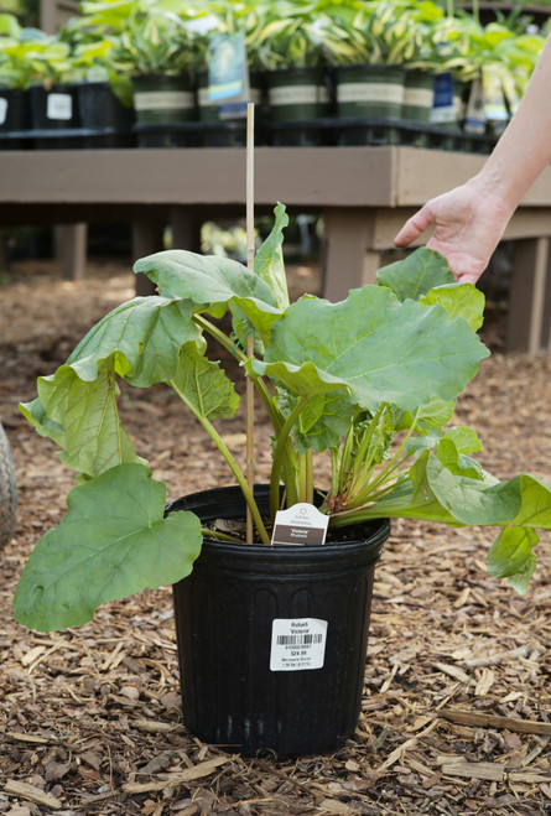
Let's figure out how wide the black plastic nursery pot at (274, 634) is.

0.2 m

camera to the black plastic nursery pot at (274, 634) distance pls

1.5 m

